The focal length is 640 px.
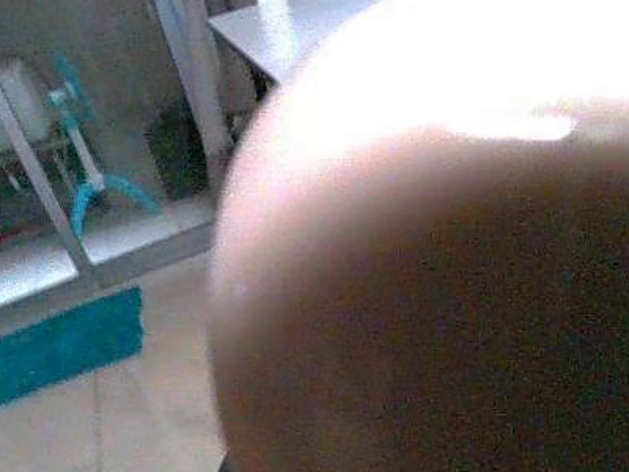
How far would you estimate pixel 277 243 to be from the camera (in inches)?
3.28

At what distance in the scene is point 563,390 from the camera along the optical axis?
2.84 inches

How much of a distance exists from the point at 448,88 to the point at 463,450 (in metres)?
0.045

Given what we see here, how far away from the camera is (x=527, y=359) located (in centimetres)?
7.2

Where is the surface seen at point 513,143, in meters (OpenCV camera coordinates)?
(0.023, -0.010, 0.073)

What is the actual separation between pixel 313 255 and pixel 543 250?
0.027m

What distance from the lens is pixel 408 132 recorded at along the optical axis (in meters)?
0.078

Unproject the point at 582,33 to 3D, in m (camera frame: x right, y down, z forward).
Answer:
(0.036, -0.027, 0.085)

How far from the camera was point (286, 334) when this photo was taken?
0.083 metres

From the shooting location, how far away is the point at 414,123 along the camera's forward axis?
0.257 ft

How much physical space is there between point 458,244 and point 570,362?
1.9 centimetres

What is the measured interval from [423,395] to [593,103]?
0.131ft

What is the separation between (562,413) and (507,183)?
0.028 meters

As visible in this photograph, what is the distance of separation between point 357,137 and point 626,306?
37 millimetres

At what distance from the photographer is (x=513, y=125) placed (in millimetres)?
75

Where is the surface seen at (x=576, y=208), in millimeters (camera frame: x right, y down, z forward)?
(29, -3, 69)

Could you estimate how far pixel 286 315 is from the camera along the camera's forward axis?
0.268ft

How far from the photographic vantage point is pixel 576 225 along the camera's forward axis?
6.9 cm
